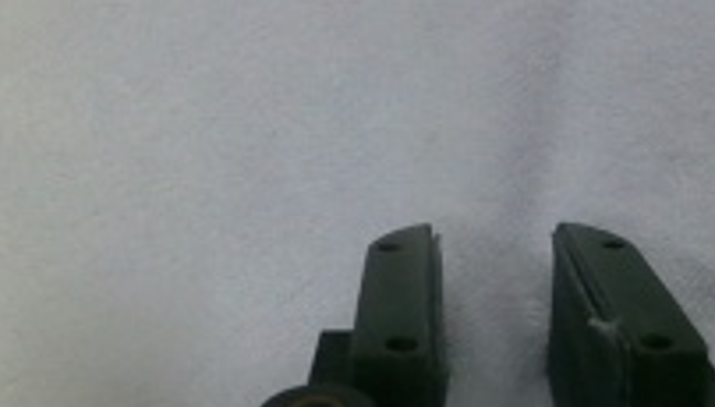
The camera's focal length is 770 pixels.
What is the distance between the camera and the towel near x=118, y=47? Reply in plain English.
18.3 cm from the camera.
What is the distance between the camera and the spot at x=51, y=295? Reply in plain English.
16.3 cm from the camera.
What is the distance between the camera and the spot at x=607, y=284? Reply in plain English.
8.4 cm from the camera.
